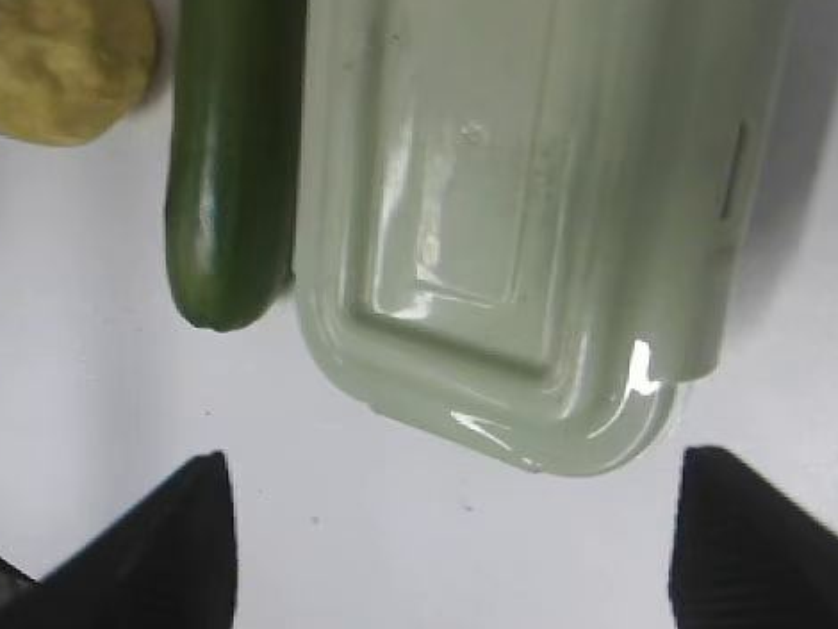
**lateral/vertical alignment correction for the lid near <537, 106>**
Correction is 0.7 in to the right and 1.6 in up.

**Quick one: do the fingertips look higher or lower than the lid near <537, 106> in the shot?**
The fingertips are lower in the shot.

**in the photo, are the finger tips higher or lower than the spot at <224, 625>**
In the photo, the finger tips appear higher than the spot at <224, 625>.

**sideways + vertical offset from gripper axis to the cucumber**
2.3 in to the left and 0.7 in up in the gripper's frame.

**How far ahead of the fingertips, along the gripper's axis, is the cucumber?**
About 6.0 in along the axis.

